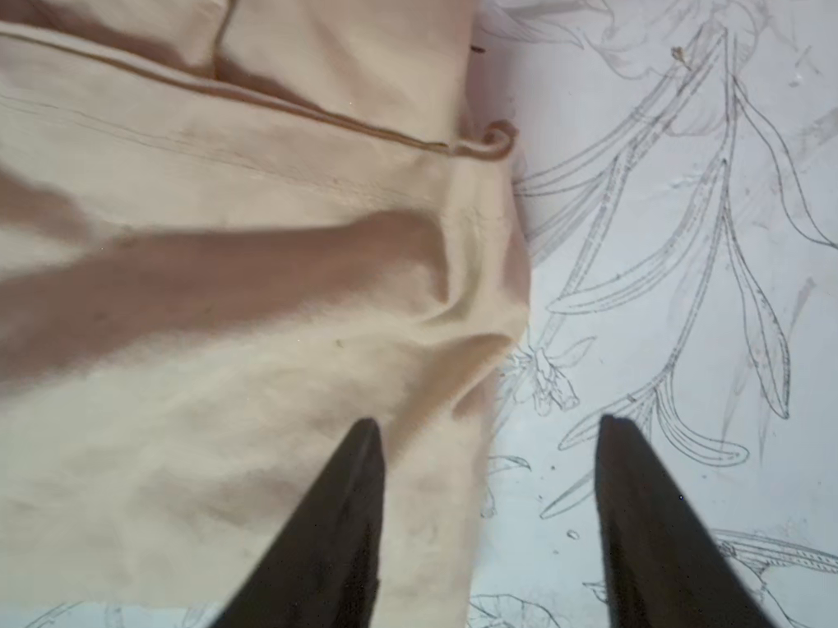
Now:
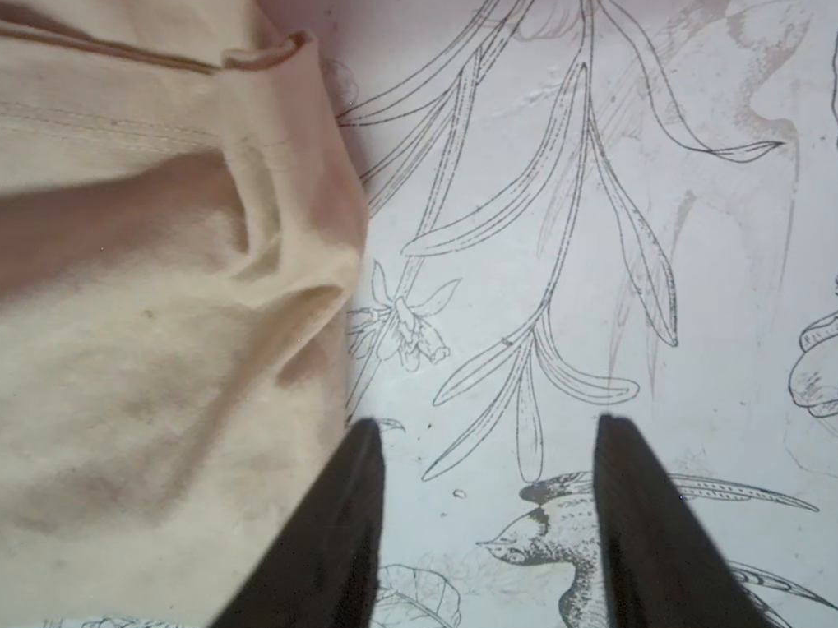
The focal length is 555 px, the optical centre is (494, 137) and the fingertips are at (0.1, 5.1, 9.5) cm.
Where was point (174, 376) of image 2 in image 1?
[353, 399]
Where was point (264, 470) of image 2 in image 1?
[427, 491]
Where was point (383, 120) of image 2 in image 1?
[545, 193]
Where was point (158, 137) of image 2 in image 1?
[365, 195]
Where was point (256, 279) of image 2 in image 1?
[441, 324]
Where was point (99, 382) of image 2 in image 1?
[289, 397]
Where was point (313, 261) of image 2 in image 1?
[494, 314]
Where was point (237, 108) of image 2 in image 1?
[463, 186]
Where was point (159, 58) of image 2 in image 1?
[375, 131]
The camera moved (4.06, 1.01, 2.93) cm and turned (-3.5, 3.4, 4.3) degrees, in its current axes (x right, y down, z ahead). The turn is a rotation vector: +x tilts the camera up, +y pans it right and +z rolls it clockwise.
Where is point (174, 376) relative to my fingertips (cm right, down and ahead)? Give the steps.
Same point in image 1: (353, 399)
Lens distortion: small
Without the rotation = (353, 399) rotated by (3.5, -3.4, -4.3) degrees = (340, 373)
Shift in x = 340 - 174 = 166 px
Pixels from centre = 340 - 494 = -154 px
Depth = (focal length * move right - pixels from centre * move ahead) / shift = (555 * 4.06 - (-154) * 2.93) / 166 = (2253.3 - (-451.22)) / 166 = 2704.52 / 166 = 16.3 cm
Right of the camera ~ -9.4 cm
Down from the camera ~ 6.6 cm
Offset = (right, down, depth) - fingertips = (-9.4, 6.6, 16.3) - (0.1, 5.1, 9.5) = (-9.5, 1.5, 6.8) cm
Would closing now pinch that exact spot? no
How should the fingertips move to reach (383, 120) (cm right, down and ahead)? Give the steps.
Same point in image 1: (545, 193)
Lens distortion: small
Without the rotation = (545, 193) rotated by (3.5, -3.4, -4.3) degrees = (515, 156)
Shift in x = 515 - 383 = 132 px
Pixels from centre = 515 - 494 = 21 px
Depth = (focal length * move right - pixels from centre * move ahead) / shift = (555 * 4.06 - 21 * 2.93) / 132 = (2253.3 - 61.53) / 132 = 2191.77 / 132 = 16.6 cm
Right of the camera = (x - centre x) * depth / focal length = (383 - 494) * 16.6 / 555 = -3.3 cm
Down from the camera = (y - centre y) * depth / focal length = (120 - 137) * 16.6 / 555 = -0.5 cm
Offset = (right, down, depth) - fingertips = (-3.3, -0.5, 16.6) - (0.1, 5.1, 9.5) = (-3.4, -5.6, 7.1) cm
Would closing now pinch that exact spot? no
